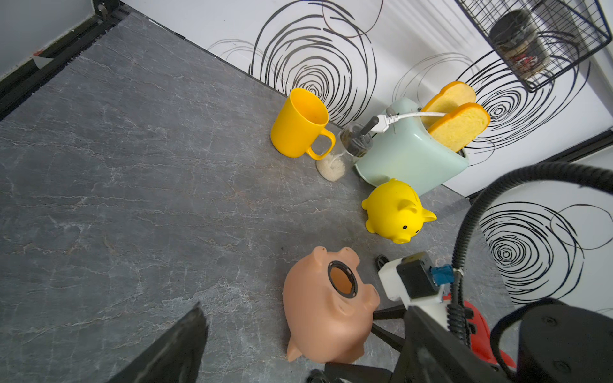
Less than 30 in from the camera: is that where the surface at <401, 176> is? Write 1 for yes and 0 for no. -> 1
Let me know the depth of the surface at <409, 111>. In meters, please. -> 0.428 m
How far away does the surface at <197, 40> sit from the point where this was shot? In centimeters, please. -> 47.7 cm
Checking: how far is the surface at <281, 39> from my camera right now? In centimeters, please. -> 47.7 cm
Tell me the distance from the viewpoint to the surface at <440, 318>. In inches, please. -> 7.7 in
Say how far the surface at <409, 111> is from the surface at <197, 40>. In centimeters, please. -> 47.8 cm
